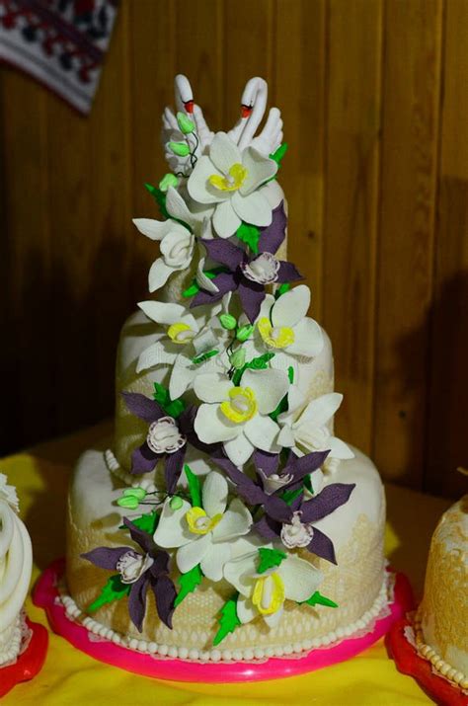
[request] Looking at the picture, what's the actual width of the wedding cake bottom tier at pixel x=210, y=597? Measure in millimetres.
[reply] Around 283 millimetres
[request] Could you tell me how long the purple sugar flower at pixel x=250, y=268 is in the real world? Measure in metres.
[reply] Around 0.103 metres
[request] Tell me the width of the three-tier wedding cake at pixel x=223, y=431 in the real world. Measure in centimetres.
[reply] Around 23.7 centimetres
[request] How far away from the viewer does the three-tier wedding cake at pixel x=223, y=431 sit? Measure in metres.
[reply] Around 1.334 metres
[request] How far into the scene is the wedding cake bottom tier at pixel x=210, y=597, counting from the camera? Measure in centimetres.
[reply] Around 139.0 centimetres
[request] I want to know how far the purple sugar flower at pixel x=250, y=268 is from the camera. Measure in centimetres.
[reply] Around 134.0 centimetres
